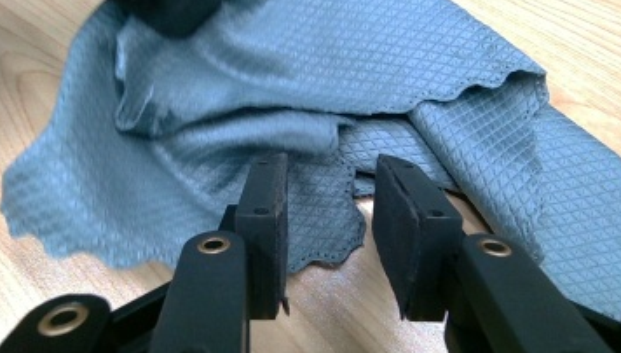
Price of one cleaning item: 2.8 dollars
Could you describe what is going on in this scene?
A blue textured cloth with scalloped edges lies rumpled and folded on a light wood-grain surface. Two black gripper fingers reach in from the bottom of the view, with part of the cloth between and beyond them. Another dark object shows at the top edge.

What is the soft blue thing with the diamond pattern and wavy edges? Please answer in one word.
Cloth

Between point (x=414, y=304) and point (x=133, y=173), which is further from where the shot was taken?
Point (x=133, y=173).

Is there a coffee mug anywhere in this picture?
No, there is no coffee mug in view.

Let me know the depth of the cloth near (x=325, y=62).
10.8 cm.

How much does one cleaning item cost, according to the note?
2.8 dollars

From the cloth near (x=325, y=62), how far is point (x=419, y=25)?
2.9 cm.

